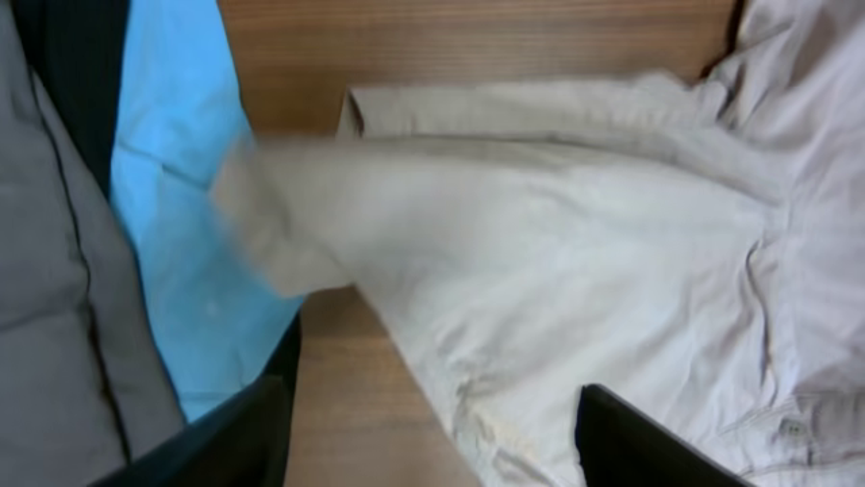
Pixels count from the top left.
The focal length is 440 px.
Looking at the image, is the light-blue garment at column 220, row 318 situated on the gripper's left or right? Answer in a sentence.
=> I'm going with left.
If I'm looking through this camera, how far away is the light-blue garment at column 220, row 318? Answer in a sentence.
=> Its depth is about 28.7 centimeters.
Give the along-axis distance from the fingertip plane to the grey garment at column 79, row 359. Tell me briefly.
=> Something like 13.7 centimeters.
